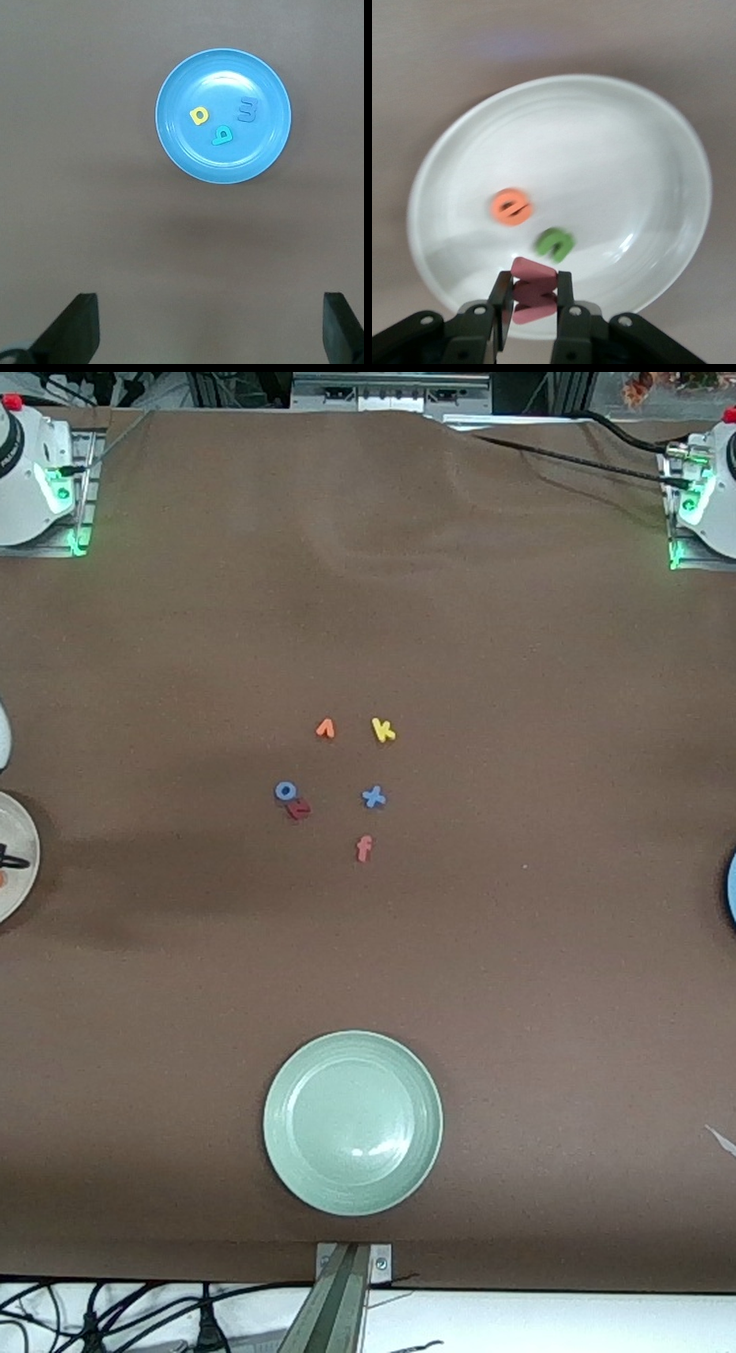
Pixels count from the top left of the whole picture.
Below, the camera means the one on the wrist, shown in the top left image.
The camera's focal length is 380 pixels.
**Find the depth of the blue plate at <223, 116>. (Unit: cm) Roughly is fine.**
57cm.

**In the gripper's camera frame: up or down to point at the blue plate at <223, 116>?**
Up.

